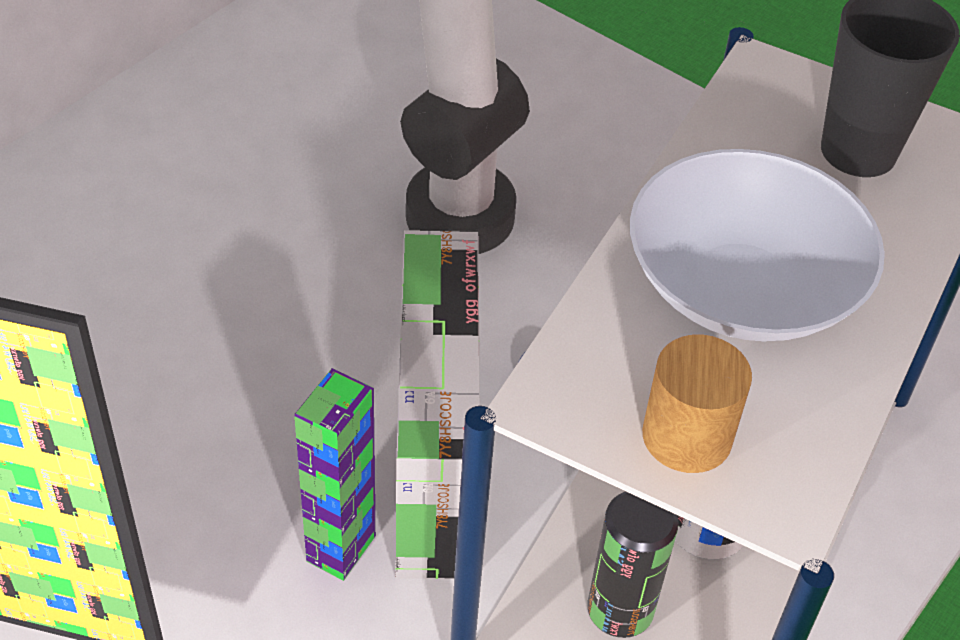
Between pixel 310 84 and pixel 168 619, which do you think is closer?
pixel 168 619

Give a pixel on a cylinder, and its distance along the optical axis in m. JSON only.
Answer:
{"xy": [696, 403], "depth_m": 0.811}

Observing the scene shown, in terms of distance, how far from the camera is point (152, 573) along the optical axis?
1.16 m

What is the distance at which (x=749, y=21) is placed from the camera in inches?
116.23

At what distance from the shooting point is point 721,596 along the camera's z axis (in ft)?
3.82

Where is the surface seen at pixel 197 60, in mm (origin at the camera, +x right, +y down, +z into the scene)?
(-303, -279, 1568)

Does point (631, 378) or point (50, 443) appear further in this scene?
point (631, 378)

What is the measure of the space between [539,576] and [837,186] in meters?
0.41

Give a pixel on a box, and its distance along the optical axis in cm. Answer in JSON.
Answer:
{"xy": [337, 472], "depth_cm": 104.8}

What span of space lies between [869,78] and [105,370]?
70.3 cm

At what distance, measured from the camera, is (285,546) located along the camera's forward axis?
46.49 inches

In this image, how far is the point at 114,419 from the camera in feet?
4.12

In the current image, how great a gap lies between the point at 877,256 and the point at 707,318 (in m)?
0.13

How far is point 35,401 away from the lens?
801 mm

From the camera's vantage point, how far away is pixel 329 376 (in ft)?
3.43

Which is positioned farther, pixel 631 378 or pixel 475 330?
pixel 475 330

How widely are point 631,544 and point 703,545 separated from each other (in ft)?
0.49

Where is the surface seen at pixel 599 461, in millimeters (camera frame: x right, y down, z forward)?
(70, 83, 858)

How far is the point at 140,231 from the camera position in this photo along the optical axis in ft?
4.59
